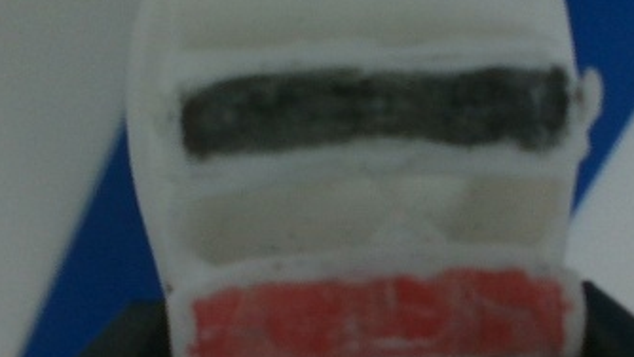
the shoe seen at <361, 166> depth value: 92 mm.
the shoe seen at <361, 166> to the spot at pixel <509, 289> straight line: 20 mm.
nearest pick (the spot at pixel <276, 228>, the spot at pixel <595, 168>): The spot at pixel <276, 228>.
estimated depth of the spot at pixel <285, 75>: 92 mm.
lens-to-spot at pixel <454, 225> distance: 93 mm.
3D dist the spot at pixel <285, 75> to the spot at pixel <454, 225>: 24 mm.
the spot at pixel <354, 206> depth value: 93 mm.
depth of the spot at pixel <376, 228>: 92 mm.
